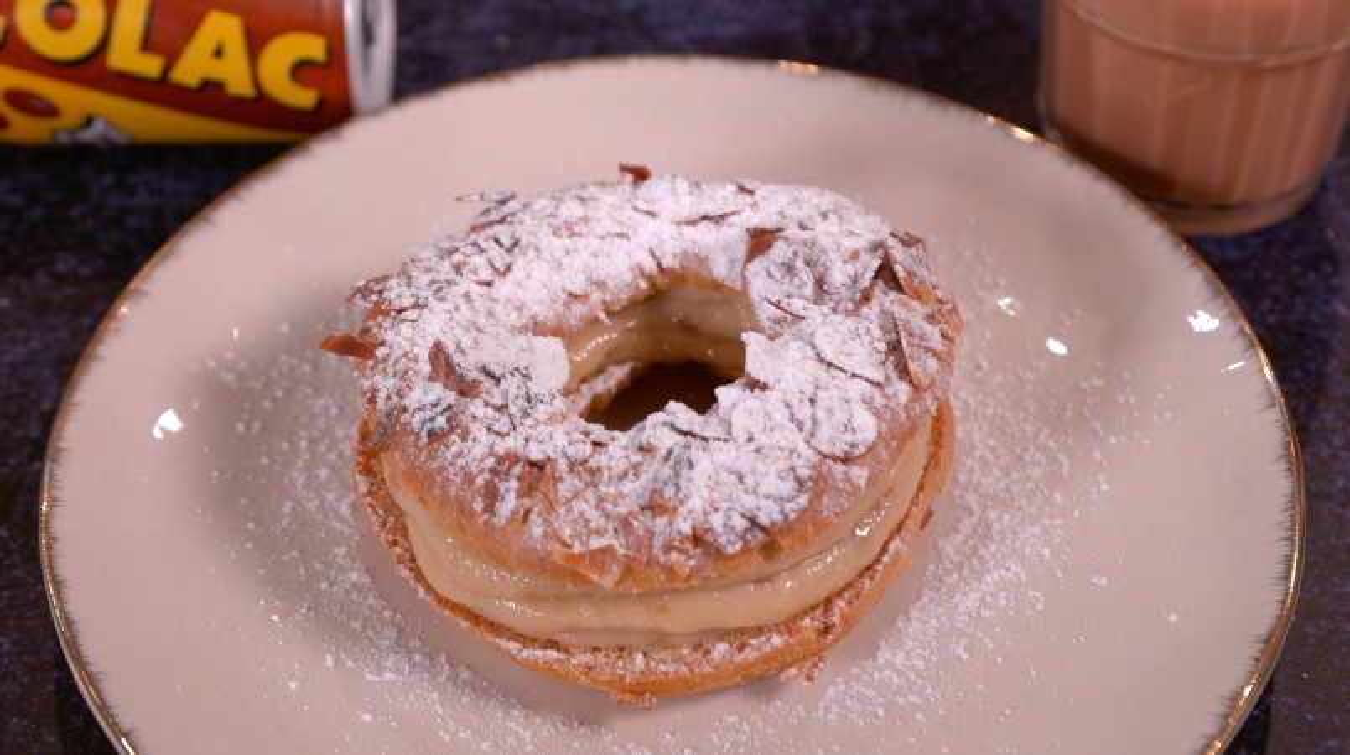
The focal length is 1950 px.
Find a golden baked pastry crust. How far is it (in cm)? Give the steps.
Position in the image: (675, 658)
Opposite edges: (428, 598), (891, 583)
Apparent size = sqrt((891 - 428)^2 + (598 - 583)^2) = 463 px
Actual size: about 8.2 cm
Depth = focal length * actual size / apparent size = 1950 * 8.2 / 463 = 34.5 cm
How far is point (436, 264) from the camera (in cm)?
37.7
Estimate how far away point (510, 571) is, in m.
0.34
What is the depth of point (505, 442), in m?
0.34
